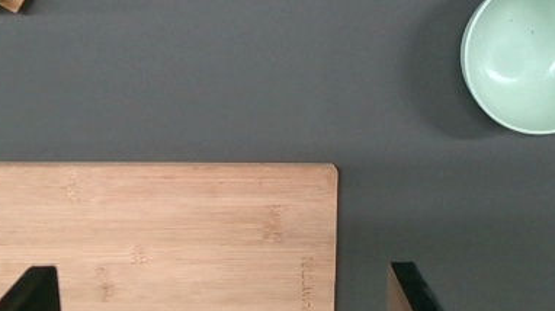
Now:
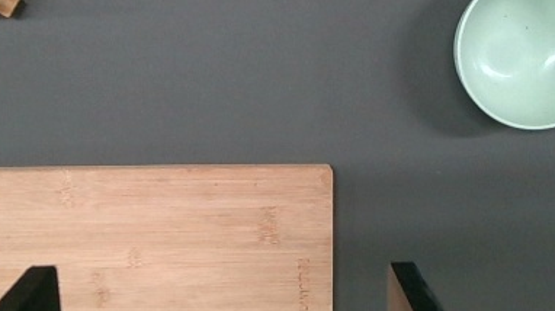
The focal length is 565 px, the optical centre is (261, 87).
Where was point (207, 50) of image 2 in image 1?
[214, 48]
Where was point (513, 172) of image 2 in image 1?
[515, 174]
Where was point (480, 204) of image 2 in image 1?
[481, 205]
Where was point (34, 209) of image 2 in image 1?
[39, 205]
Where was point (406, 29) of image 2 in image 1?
[413, 32]
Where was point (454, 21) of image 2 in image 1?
[461, 24]
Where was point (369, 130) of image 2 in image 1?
[374, 130]
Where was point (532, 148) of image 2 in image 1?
[534, 152]
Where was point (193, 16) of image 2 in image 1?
[202, 15]
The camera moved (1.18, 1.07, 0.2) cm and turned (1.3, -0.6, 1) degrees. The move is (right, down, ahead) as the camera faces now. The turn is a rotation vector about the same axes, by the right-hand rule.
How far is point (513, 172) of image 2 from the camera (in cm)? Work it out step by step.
Same point in image 1: (515, 174)
Lens distortion: small
Corrected for the turn = (515, 174) rotated by (-1.3, 0.6, -1) degrees = (525, 183)
Disparity in x = 525 − 513 = 12 px
Pixels from centre = 525 − 261 = 264 px
Depth = (focal length × move right − pixels from centre × move ahead) / disparity = (565 × 1.18 − 264 × 0.2) / 12 = (666.7 − 52.8) / 12 = 613.9 / 12 = 51.2 cm
